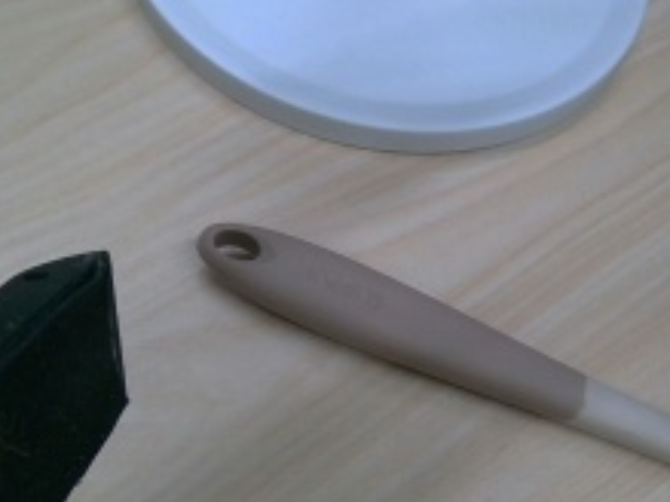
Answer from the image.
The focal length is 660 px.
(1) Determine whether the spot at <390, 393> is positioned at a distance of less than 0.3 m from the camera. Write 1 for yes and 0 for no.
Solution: 1
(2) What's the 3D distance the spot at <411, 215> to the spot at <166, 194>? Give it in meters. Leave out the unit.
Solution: 0.079
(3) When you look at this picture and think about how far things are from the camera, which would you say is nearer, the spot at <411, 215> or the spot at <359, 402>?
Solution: spot at <359, 402>
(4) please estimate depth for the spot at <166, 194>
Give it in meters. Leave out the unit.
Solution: 0.212
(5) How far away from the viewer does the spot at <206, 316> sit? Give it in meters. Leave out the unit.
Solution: 0.195
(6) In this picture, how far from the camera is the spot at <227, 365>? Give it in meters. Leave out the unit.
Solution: 0.189
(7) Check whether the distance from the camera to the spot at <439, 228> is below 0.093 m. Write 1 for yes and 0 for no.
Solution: 0
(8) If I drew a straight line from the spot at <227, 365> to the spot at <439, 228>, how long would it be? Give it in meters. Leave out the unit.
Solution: 0.081
